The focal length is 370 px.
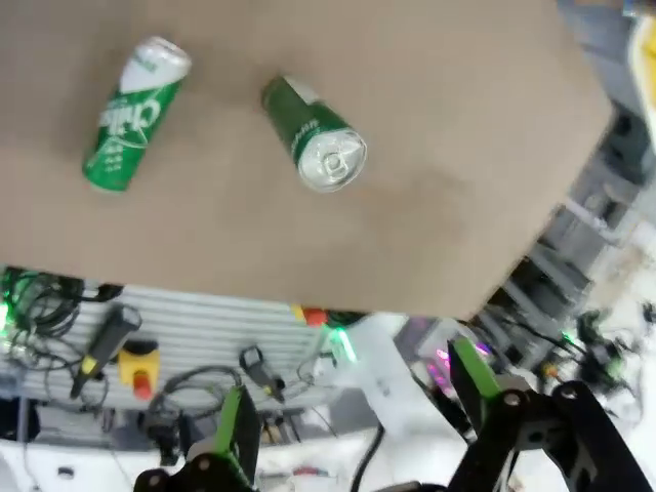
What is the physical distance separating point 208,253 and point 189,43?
0.24 m

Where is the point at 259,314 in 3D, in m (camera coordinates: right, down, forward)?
(-0.132, 0.120, 0.704)

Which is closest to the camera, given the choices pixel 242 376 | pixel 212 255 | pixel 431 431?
pixel 212 255

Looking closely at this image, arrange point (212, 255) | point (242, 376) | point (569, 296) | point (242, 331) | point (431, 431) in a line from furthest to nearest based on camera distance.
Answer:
1. point (569, 296)
2. point (242, 376)
3. point (242, 331)
4. point (431, 431)
5. point (212, 255)

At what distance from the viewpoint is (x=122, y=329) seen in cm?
55.7

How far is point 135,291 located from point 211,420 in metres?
0.50

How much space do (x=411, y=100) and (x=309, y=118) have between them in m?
0.19

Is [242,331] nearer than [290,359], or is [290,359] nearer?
[242,331]

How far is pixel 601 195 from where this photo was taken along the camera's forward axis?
2.15m

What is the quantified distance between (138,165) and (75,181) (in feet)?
0.24

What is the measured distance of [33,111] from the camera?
0.25 meters

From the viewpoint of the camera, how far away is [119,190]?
295 millimetres

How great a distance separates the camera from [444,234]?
1.775 ft

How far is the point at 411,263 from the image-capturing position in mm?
558

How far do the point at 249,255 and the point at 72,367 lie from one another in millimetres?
488

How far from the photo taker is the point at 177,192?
36.2 centimetres

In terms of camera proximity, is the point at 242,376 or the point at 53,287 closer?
the point at 53,287

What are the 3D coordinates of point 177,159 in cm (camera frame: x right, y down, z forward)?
(-14.8, -9.2, 33.9)

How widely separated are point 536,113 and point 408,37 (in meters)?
0.24

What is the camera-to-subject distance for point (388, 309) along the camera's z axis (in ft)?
2.02

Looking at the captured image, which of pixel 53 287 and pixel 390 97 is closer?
pixel 390 97

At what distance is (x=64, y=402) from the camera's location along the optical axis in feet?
2.14

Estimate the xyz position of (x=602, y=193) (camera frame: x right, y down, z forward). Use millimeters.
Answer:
(1971, -422, 2132)
